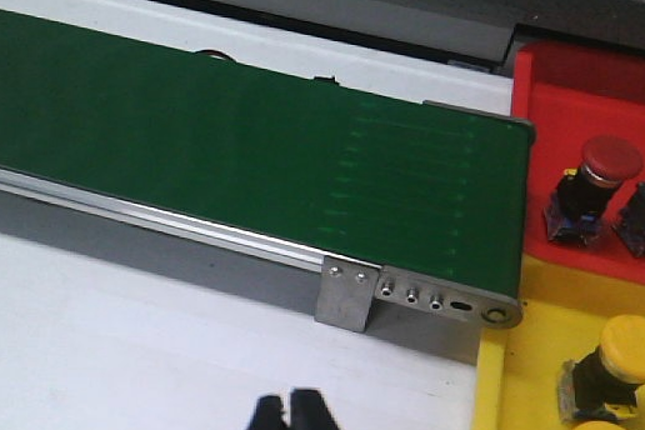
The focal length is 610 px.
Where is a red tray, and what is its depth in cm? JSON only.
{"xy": [578, 94], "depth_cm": 55.3}
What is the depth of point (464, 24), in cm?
54.9
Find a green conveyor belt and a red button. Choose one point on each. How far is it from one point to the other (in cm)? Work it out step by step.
Green conveyor belt: pixel (321, 165), depth: about 39.3 cm
Red button: pixel (610, 156), depth: about 39.3 cm
Gap in the image plane: about 18.2 cm
Depth gap = 39.3 - 39.3 = 0.0 cm
Total distance = sqrt(gap in the image plane^2 + depth gap^2) = sqrt(18.2^2 + 0.0^2) = 18.2 cm
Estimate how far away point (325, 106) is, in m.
0.426
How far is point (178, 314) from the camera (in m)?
0.407
